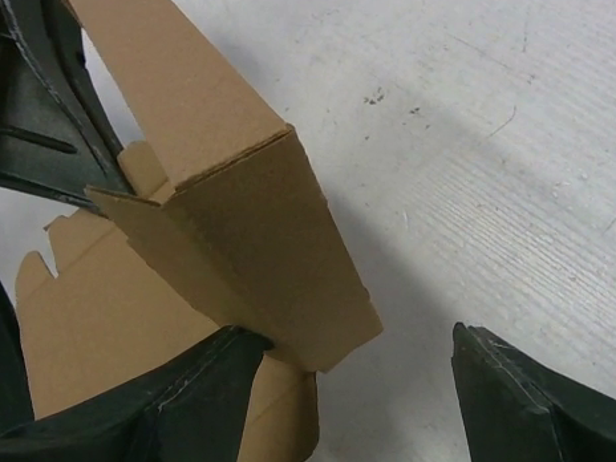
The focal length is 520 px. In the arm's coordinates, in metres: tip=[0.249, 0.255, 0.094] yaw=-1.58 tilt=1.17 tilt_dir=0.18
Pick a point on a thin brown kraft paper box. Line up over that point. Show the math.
Thin brown kraft paper box: at (244, 236)
Going straight down, the gripper lands at: (346, 320)
Error right in the picture ≈ -0.004 m
Error up in the picture ≈ 0.013 m
Picture right, in the arm's axes = (cos(yaw), sin(yaw)) = (cos(-1.58), sin(-1.58)) = (-0.009, -1.000)
Picture up, in the arm's axes = (-sin(yaw), cos(yaw)) = (1.000, -0.009)
Move = error right × picture right + error up × picture up = -0.004 × (-0.009, -1.000) + 0.013 × (1.000, -0.009) = (0.013, 0.004) m
Target = tip + move = (0.249, 0.255) + (0.013, 0.004) = (0.262, 0.259) m
Distance to move = √(0.013² + 0.004²) = 0.014 m
Lined up before the move (within 0.02 m)? 0.014 < 0.02, so yes
